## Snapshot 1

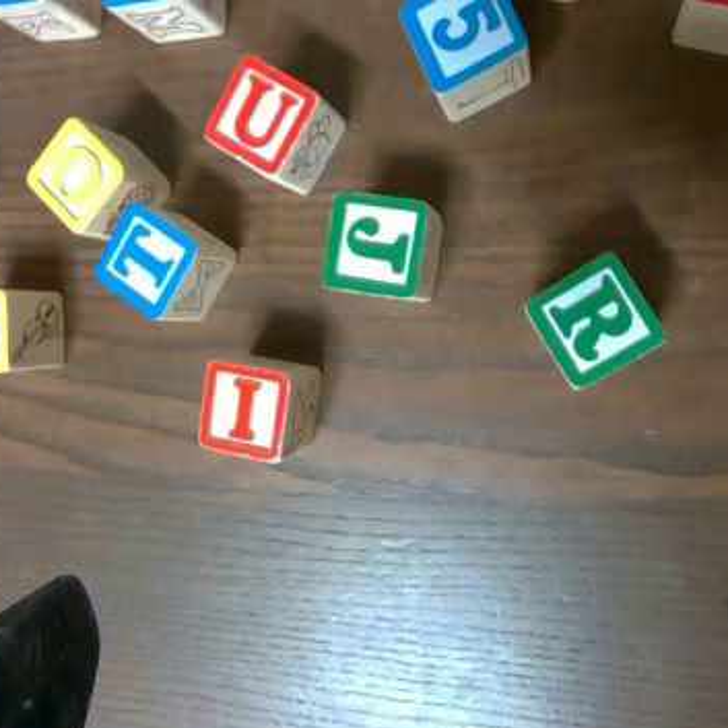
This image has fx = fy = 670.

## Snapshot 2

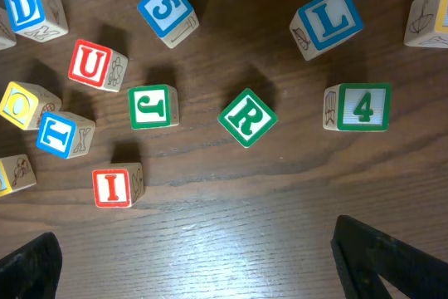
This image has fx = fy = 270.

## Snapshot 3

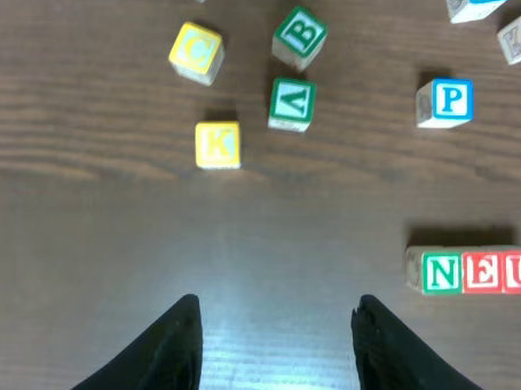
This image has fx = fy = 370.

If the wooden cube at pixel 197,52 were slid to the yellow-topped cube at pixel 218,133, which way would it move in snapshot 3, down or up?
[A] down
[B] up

[A] down

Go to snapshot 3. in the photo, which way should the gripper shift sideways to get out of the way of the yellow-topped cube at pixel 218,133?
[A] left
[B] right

[B] right

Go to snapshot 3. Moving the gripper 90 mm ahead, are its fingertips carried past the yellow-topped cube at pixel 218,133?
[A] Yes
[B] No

[B] No

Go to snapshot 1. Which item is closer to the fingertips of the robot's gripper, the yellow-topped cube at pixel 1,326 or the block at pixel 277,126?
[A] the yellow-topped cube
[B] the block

[B] the block

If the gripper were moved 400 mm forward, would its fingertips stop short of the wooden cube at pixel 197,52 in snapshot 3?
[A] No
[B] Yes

[A] No

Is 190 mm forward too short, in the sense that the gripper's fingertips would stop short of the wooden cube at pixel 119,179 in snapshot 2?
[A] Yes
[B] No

[B] No

